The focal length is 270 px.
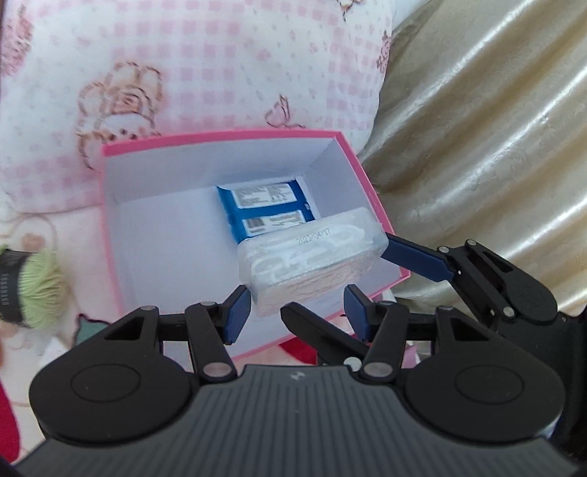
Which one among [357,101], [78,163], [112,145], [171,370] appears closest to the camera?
[171,370]

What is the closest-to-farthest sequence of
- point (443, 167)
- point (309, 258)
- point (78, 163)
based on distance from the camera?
point (309, 258) < point (78, 163) < point (443, 167)

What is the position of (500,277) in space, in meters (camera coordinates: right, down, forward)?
(0.124, 0.031, 0.131)

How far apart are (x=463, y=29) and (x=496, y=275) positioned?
60.3 centimetres

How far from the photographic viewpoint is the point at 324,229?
154 mm

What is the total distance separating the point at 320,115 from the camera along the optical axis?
0.384 metres

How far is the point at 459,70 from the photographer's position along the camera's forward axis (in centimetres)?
46.1

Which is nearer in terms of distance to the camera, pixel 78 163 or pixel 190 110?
pixel 78 163

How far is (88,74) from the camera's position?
0.183m

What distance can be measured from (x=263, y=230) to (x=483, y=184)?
1.535 ft

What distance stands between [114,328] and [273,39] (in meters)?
0.340

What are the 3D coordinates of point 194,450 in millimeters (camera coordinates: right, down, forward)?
(-19, 41, 35)

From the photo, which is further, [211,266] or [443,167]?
[443,167]

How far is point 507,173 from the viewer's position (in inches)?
16.87

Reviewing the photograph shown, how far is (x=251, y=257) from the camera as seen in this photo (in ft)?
0.455

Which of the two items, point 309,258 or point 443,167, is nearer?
point 309,258

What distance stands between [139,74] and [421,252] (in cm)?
30.5

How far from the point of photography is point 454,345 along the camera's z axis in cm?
6.4

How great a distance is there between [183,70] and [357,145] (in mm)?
330

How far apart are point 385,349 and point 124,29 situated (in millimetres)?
327

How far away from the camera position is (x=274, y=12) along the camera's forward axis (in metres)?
0.258

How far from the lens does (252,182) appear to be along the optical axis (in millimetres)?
374

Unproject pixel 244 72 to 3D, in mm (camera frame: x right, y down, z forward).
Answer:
(-63, -186, 291)
